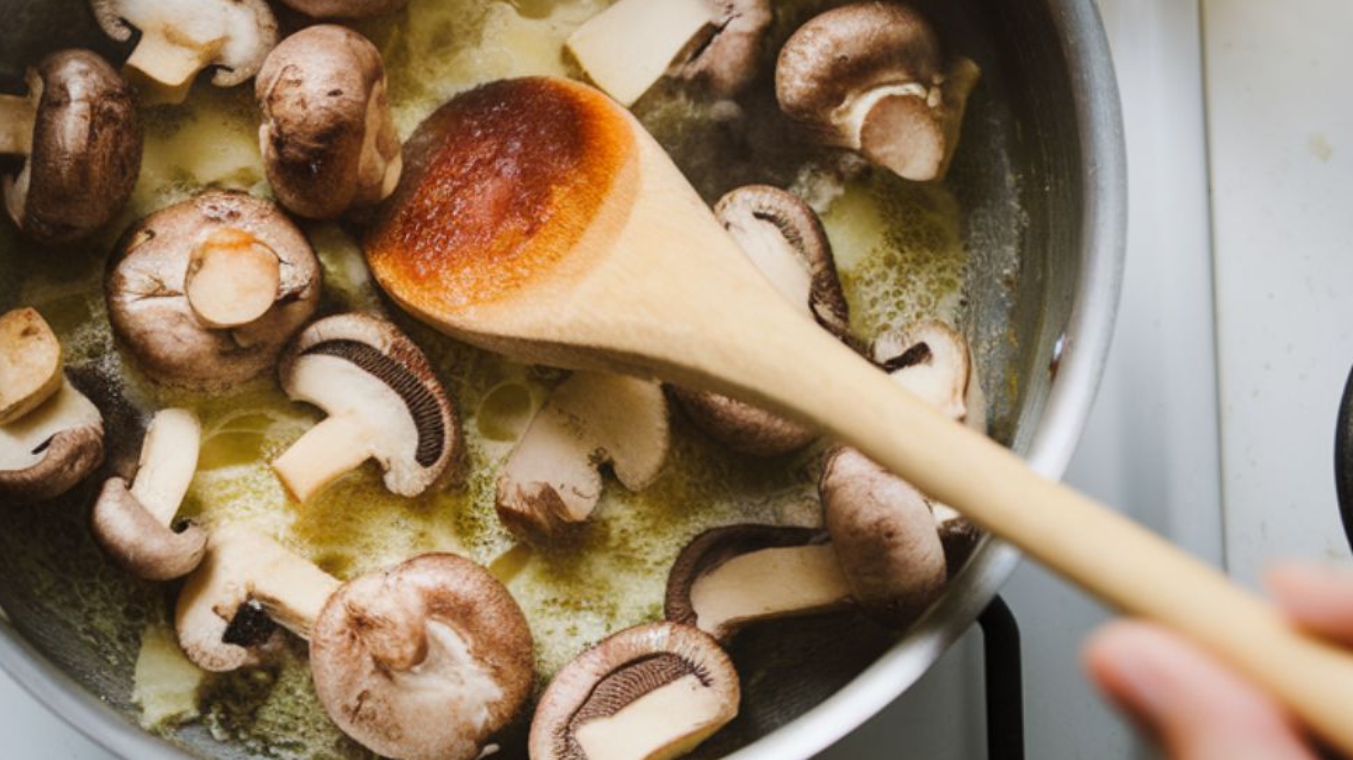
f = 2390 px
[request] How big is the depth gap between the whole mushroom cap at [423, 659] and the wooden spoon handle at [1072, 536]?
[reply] Approx. 2.7 inches.
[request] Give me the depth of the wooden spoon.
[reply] Approx. 19.3 inches.
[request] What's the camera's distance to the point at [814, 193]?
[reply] Approx. 21.8 inches.
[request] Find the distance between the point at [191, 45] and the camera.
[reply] Approx. 21.2 inches.
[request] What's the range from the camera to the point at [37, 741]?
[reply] Approx. 21.3 inches.
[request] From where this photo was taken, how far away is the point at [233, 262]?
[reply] Approx. 20.2 inches.
